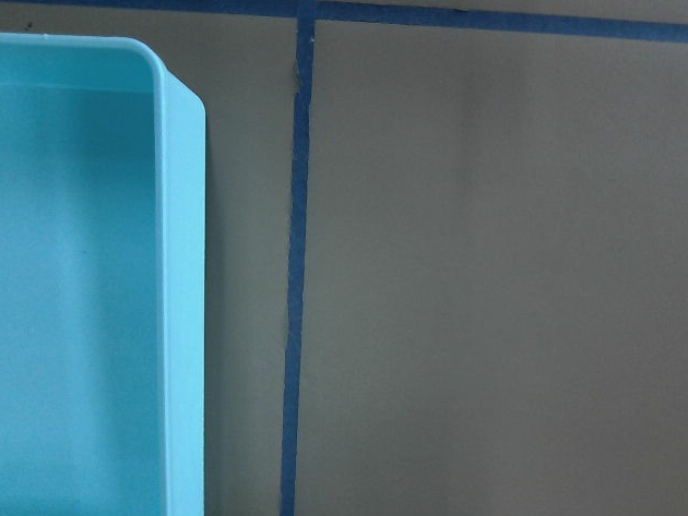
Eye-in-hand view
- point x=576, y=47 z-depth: 30.2 centimetres
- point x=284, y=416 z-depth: 34.5 centimetres
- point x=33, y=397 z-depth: 33.6 centimetres
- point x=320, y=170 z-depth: 31.4 centimetres
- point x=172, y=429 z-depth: 23.7 centimetres
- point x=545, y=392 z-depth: 34.5 centimetres
